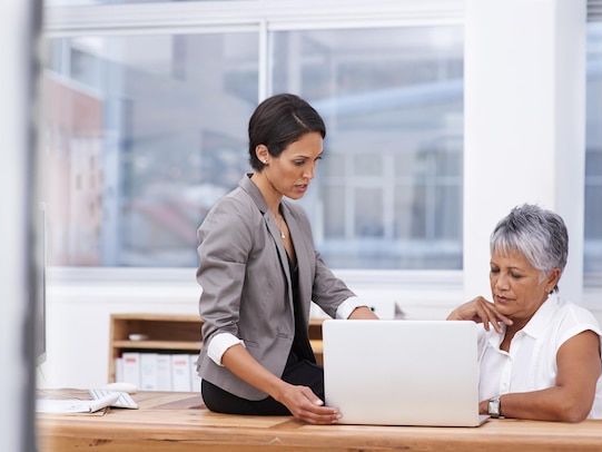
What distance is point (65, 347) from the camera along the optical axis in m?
4.92

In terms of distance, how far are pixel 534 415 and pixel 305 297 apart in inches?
27.6

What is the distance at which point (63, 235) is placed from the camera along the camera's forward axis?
581 centimetres

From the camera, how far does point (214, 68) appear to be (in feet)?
18.2

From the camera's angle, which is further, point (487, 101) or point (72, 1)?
point (72, 1)

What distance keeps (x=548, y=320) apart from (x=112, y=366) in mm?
2766

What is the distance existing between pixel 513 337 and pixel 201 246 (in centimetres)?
93

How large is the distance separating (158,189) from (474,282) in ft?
8.98

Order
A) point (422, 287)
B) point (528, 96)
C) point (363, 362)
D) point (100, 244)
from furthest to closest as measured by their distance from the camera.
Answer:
point (100, 244)
point (422, 287)
point (528, 96)
point (363, 362)

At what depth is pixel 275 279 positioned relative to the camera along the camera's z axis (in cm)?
234

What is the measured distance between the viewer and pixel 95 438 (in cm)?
195

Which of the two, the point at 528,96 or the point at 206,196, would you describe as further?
the point at 206,196

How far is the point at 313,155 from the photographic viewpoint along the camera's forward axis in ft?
8.10

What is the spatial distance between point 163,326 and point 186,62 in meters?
1.80

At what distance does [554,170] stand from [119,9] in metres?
2.79

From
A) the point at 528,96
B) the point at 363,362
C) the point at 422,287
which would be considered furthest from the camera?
the point at 422,287

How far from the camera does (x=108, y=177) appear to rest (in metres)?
5.90

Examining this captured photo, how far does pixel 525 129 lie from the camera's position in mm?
4118

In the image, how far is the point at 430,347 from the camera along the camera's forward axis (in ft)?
6.42

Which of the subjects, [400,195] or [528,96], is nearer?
[528,96]

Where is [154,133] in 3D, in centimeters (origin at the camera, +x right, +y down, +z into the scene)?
(-99, -62, 600)

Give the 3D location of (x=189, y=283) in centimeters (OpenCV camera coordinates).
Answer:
(-64, 33, 515)

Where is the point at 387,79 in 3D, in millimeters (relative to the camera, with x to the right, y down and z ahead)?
(527, -889, 5428)
